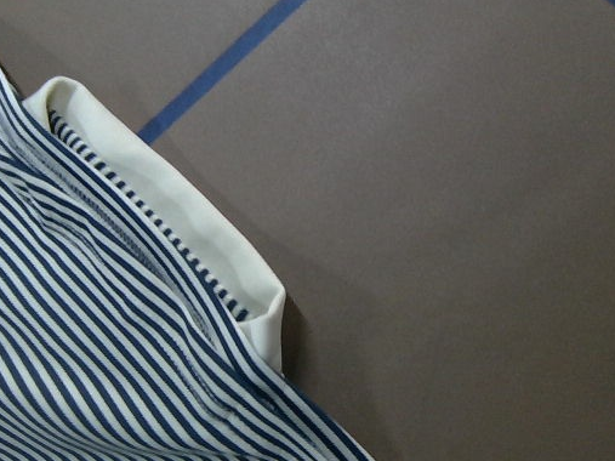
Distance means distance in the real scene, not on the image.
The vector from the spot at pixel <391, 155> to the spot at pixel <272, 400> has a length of 11.4 cm.
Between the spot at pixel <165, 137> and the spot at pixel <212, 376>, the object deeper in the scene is the spot at pixel <165, 137>.
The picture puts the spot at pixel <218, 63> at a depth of 27.2 cm.
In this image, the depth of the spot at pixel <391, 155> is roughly 24.2 cm.
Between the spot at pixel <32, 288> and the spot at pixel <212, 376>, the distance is 10.0 cm.
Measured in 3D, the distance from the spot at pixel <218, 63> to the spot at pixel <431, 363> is 16.9 cm.
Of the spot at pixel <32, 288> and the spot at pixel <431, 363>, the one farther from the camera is the spot at pixel <32, 288>.
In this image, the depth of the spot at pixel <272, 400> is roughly 22.7 cm.
